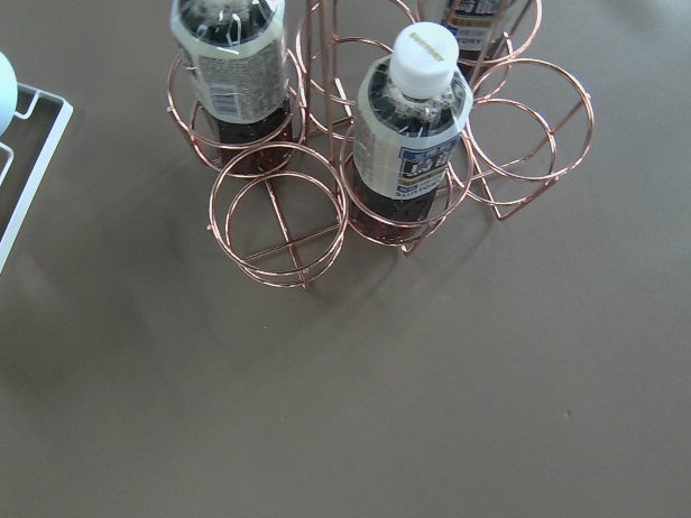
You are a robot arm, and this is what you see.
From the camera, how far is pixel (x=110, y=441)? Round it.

0.41 metres

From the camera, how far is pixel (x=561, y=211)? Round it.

0.46 metres

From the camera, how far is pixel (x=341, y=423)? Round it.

0.42 metres

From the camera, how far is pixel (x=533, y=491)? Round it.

0.41 metres

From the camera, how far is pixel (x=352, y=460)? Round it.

0.41 metres

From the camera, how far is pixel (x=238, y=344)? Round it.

0.43 metres

